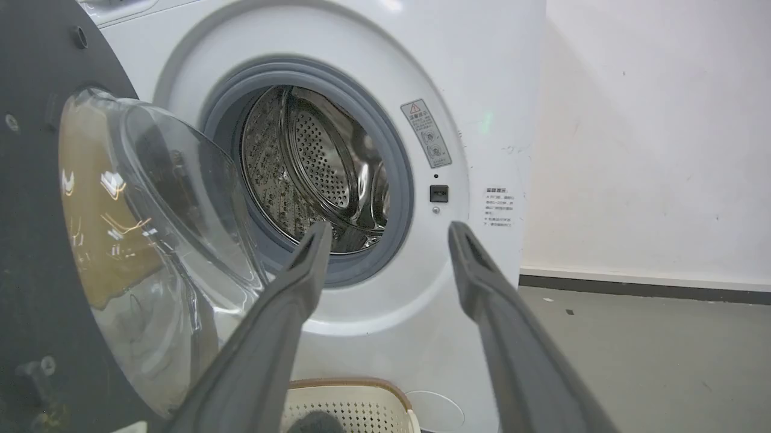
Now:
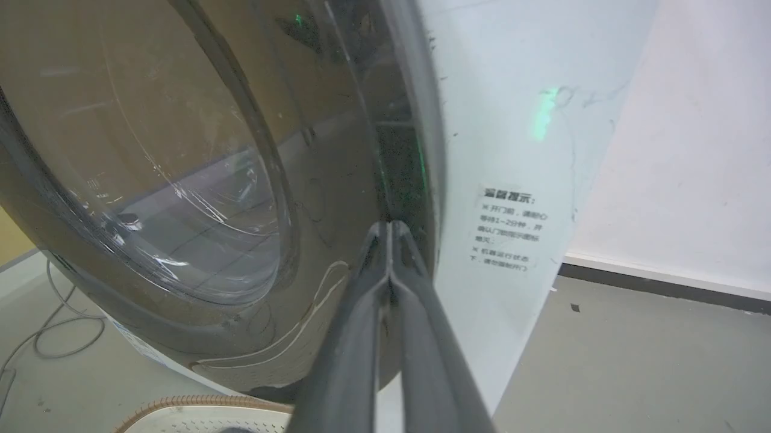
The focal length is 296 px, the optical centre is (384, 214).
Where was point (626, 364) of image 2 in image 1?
[616, 349]
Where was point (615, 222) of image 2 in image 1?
[586, 237]
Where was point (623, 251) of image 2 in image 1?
[599, 261]
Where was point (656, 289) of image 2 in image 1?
[634, 291]
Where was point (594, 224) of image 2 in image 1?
[570, 240]
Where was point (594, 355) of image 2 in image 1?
[588, 345]
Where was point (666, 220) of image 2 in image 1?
[625, 231]
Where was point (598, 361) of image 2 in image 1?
[592, 349]
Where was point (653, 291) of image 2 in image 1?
[633, 294]
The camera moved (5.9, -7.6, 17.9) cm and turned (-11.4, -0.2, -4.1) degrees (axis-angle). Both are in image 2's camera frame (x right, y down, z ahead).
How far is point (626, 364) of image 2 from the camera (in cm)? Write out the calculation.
In image 1: (616, 349)
Lens distortion: too large to triangulate
Estimated depth ≈ 57.5 cm
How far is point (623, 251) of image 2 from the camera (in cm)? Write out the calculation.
In image 1: (599, 261)
Lens distortion: small
Without the rotation = (599, 261) rotated by (11.4, 0.2, 4.1) degrees = (595, 217)
Parallax in y = 217 - 251 = -34 px
Pixels from centre = 217 - 214 = 3 px
Depth = (focal length × move down - pixels from centre × move ahead) / parallax = (296 × (-7.6) - 3 × 17.9) / (-34) = (-2249.6 - 53.7) / (-34) = -2303.3 / (-34) = 67.7 cm
